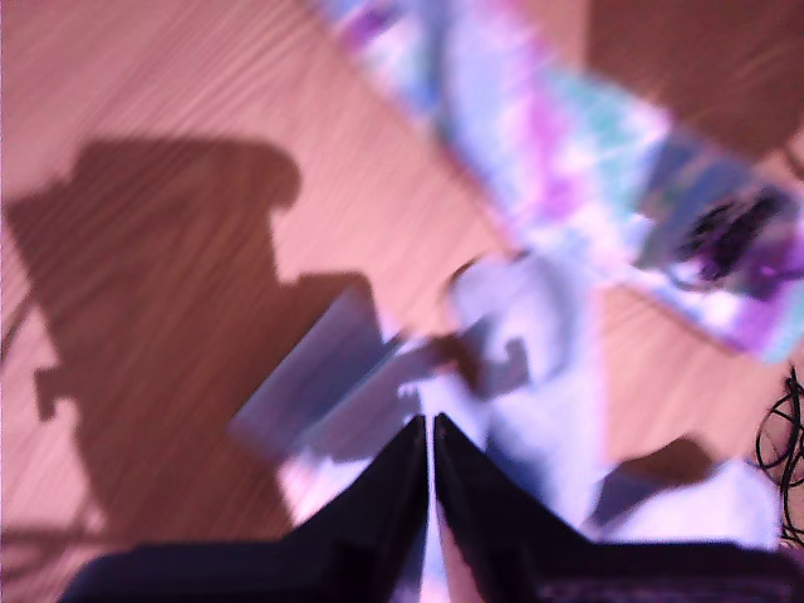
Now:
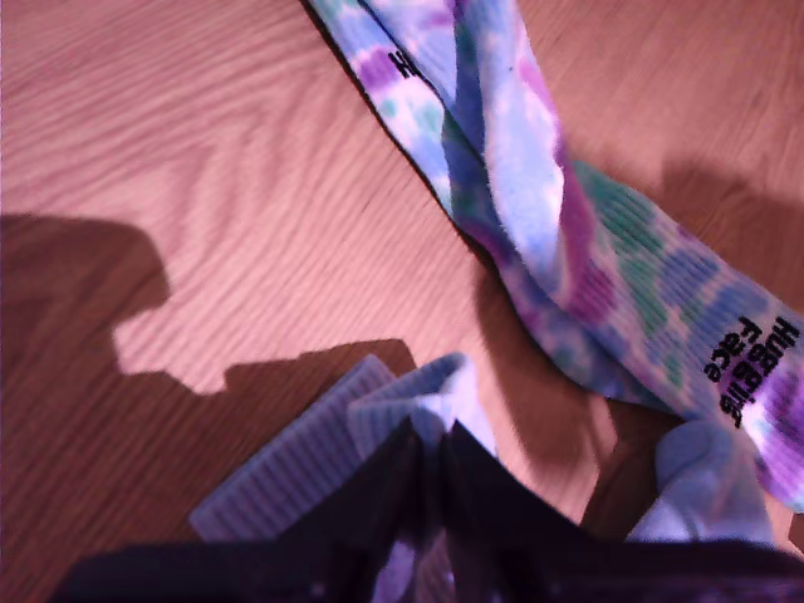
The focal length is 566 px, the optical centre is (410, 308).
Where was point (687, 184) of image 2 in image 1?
[694, 63]
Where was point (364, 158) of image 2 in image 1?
[360, 112]
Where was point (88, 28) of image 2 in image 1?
[137, 55]
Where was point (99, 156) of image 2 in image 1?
[163, 155]
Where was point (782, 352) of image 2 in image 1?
[763, 225]
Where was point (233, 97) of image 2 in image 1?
[249, 84]
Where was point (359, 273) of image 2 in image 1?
[363, 210]
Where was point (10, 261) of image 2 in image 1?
[122, 241]
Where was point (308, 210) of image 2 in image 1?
[317, 166]
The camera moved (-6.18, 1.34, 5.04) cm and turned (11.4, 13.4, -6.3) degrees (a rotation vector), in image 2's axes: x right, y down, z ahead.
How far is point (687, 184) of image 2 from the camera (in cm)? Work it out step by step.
Match in image 1: (694, 63)
Lens distortion: small
With the camera's turn undone = (694, 63) rotated by (-11.4, -13.4, 6.3) degrees = (548, 223)
Parallax in x = 548 - 687 = -139 px
Pixels from centre = 548 - 410 = 138 px
Depth = (focal length * move right - pixels from centre * move ahead) / parallax = (566 * (-6.18) - 138 * 5.04) / (-139) = (-3497.88 - 695.52) / (-139) = -4193.4 / (-139) = 30.2 cm
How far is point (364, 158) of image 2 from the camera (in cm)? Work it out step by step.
Match in image 1: (360, 112)
Lens distortion: small
With the camera's turn undone = (360, 112) rotated by (-11.4, -13.4, 6.3) degrees = (243, 214)
Parallax in x = 243 - 364 = -121 px
Pixels from centre = 243 - 410 = -167 px
Depth = (focal length * move right - pixels from centre * move ahead) / parallax = (566 * (-6.18) - (-167) * 5.04) / (-121) = (-3497.88 - (-841.68)) / (-121) = -2656.2 / (-121) = 22.0 cm
